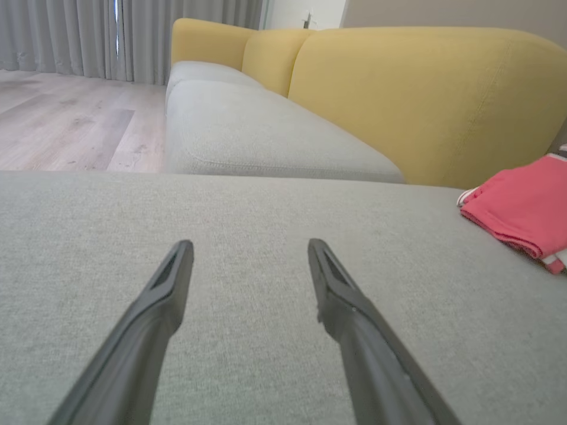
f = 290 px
Is the folded garment at column 539, row 203 nearer than 710 mm to the camera or not? (Y/N)

Y.

Is the spot at pixel column 13, row 122 nearer than 2100 mm to the camera or not? (Y/N)

Y.

Is the spot at pixel column 507, row 90 nearer than 400 mm to the camera or not? (Y/N)

N.

Is the spot at pixel column 378, row 379 nearer than 27 mm to the camera or not? (Y/N)

N.

Is the spot at pixel column 291, row 323 nearer than 80 mm to the camera or not? (Y/N)

N.

Is the spot at pixel column 459, row 308 nearer than 100 mm to the camera or not? (Y/N)

N.

